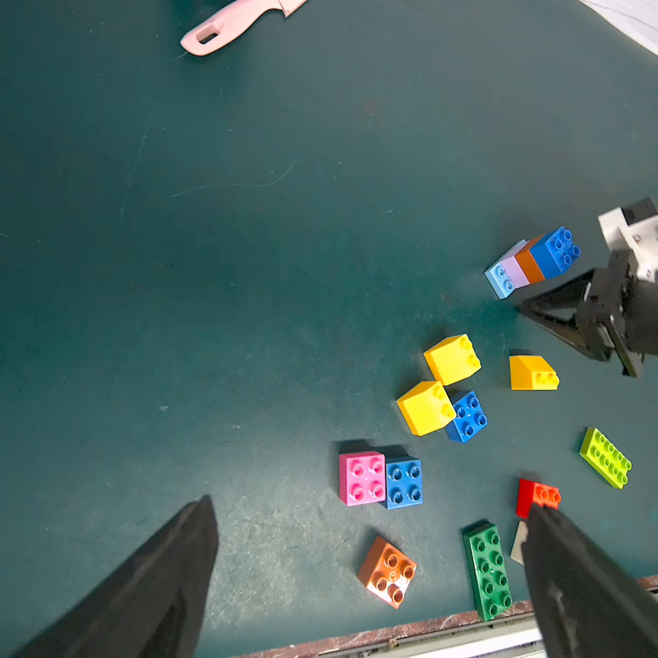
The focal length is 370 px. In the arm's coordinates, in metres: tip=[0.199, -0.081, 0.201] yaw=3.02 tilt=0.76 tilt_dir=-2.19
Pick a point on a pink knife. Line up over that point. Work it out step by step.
Pink knife: pixel (203, 42)
Going straight down, the gripper lands at: (264, 443)
Offset right in the image ≈ -0.060 m
Offset up in the image ≈ 0.286 m
Image right, in the arm's axes = (cos(yaw), sin(yaw)) = (cos(3.02), sin(3.02)) = (-0.993, 0.121)
Image up, in the arm's axes = (-sin(yaw), cos(yaw)) = (-0.121, -0.993)
Move = offset right × image right + offset up × image up = -0.060 × (-0.993, 0.121) + 0.286 × (-0.121, -0.993) = (0.025, -0.291) m
Target = tip + move = (0.199, -0.081) + (0.025, -0.291) = (0.224, -0.372) m
Distance to move = √(0.025² + (-0.291)²) = 0.292 m
Already lined up (within 0.02 m)? 0.292 ≥ 0.02, so no
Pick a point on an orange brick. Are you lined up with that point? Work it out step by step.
Orange brick: pixel (386, 574)
Going straight down, the gripper lands at: (264, 443)
Offset right in the image ≈ 0.091 m
Offset up in the image ≈ -0.091 m
Image right, in the arm's axes = (cos(yaw), sin(yaw)) = (cos(3.02), sin(3.02)) = (-0.993, 0.121)
Image up, in the arm's axes = (-sin(yaw), cos(yaw)) = (-0.121, -0.993)
Move = offset right × image right + offset up × image up = 0.091 × (-0.993, 0.121) + (-0.091) × (-0.121, -0.993) = (-0.079, 0.101) m
Target = tip + move = (0.199, -0.081) + (-0.079, 0.101) = (0.120, 0.020) m
Distance to move = √((-0.079)² + 0.101²) = 0.128 m
Lined up (within 0.02 m)? 0.128 ≥ 0.02, so no
